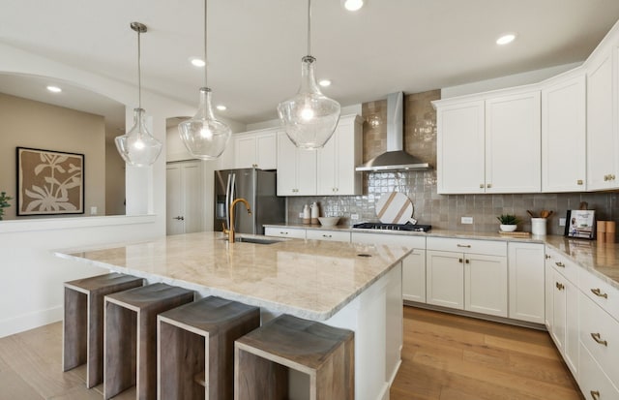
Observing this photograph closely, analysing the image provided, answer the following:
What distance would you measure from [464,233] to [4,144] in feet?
19.2

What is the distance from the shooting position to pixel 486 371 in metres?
2.14

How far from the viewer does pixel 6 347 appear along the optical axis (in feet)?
8.15

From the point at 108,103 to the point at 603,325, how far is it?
5605 millimetres

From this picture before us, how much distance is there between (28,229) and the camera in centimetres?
281

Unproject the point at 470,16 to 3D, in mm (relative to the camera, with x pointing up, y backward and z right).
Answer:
(1374, -2225, 1210)

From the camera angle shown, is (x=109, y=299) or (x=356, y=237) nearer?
(x=109, y=299)

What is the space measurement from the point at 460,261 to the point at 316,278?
2.28m

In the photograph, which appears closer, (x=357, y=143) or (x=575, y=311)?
(x=575, y=311)

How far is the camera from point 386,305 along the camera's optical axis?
1.81 metres

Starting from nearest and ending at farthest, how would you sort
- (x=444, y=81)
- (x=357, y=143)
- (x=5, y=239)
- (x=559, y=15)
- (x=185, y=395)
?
(x=185, y=395) → (x=559, y=15) → (x=5, y=239) → (x=444, y=81) → (x=357, y=143)

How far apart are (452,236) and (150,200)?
3612mm

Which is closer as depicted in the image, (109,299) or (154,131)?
(109,299)

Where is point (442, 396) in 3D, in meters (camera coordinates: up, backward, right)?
(-1.24, -1.88, 0.84)

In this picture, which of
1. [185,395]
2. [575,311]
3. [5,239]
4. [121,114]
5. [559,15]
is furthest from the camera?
[121,114]

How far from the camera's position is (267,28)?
7.89ft

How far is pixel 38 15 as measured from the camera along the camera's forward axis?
221 cm

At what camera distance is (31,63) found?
9.16 ft

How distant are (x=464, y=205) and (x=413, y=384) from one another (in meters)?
2.25

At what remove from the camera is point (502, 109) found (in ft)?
10.1

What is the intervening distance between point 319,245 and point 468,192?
1.99 meters

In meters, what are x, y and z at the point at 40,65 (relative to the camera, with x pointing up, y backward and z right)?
(1.29, -2.85, -2.59)

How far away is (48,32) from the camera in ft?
7.97
